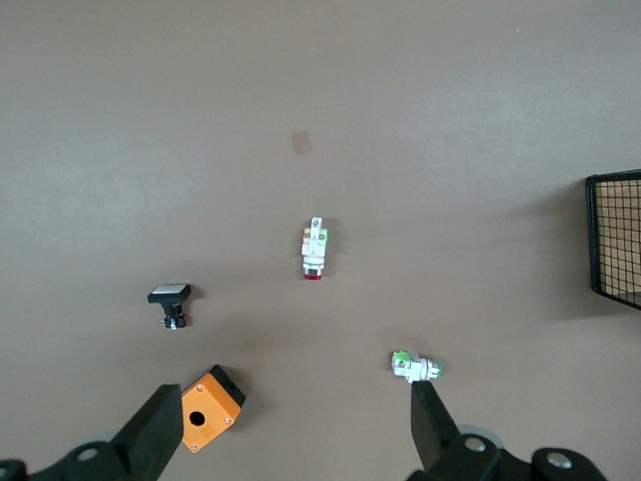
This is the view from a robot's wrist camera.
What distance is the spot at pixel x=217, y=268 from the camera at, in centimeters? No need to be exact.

About 55 centimeters from the camera.

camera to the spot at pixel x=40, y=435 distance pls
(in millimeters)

Approximately 609 millimeters.

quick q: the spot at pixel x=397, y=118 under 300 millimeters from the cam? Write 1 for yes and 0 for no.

0

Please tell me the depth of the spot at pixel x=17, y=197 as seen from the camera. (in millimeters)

Estimated at 561 millimeters.

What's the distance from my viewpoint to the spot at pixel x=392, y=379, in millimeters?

559 millimeters.

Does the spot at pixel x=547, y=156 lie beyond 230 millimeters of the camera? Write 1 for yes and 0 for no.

1

